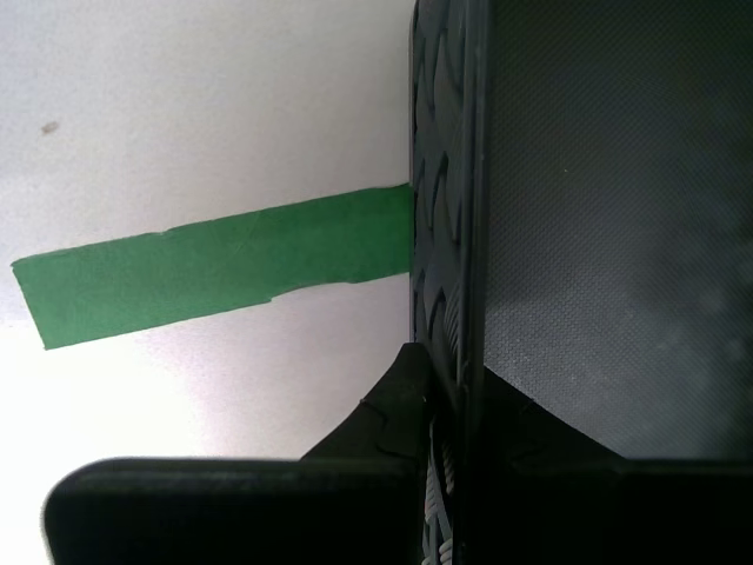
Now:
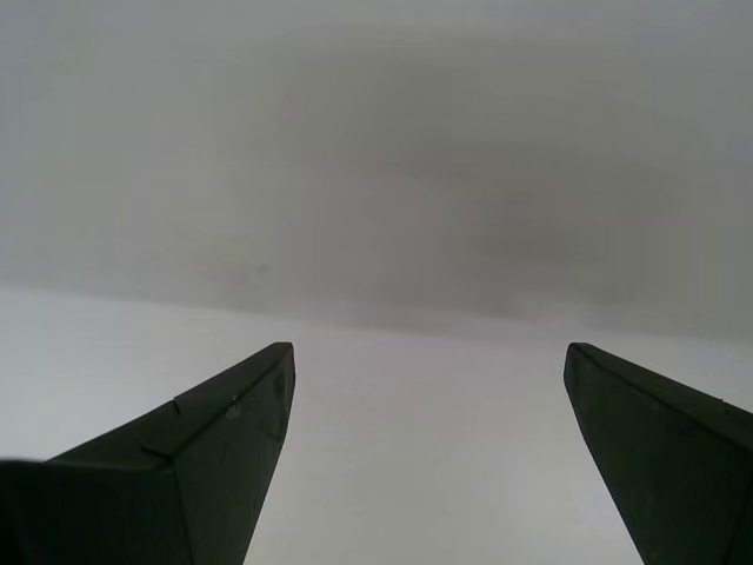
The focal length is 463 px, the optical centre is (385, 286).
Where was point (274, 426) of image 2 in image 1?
on the gripper
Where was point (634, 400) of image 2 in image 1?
on the gripper
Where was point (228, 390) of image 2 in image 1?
on the gripper
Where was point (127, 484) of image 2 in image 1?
on the gripper
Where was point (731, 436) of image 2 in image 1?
on the gripper
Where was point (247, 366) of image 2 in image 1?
on the gripper
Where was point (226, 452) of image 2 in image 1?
on the gripper
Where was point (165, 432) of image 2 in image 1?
on the gripper
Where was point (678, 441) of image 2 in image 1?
on the gripper
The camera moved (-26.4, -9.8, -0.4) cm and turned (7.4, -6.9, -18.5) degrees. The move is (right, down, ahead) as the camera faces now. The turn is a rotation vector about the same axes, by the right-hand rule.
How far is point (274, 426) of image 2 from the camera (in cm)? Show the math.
In image 1: it moves with the camera, so can't triangulate
Depth by eye ≈ 9.1 cm
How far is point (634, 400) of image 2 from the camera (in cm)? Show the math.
In image 1: it moves with the camera, so can't triangulate
Depth by eye ≈ 8.0 cm
